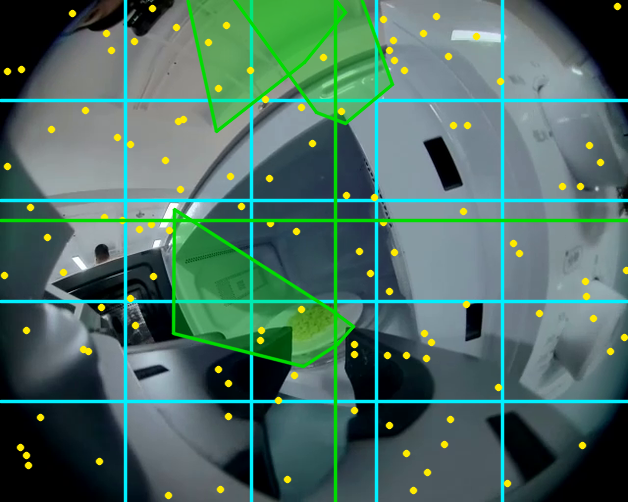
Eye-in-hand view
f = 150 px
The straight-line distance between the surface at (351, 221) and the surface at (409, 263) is 27.5 cm.
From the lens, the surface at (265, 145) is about 7.6 cm away.
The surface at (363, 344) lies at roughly 7.0 cm from the camera.
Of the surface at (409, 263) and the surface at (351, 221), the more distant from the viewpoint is the surface at (351, 221).
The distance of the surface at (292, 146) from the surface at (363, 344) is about 11.8 cm.
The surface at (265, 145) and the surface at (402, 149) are 7.5 cm apart.
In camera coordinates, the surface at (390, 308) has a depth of 18.2 cm.
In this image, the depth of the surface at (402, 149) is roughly 5.2 cm.
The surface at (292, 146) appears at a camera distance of 7.4 cm.
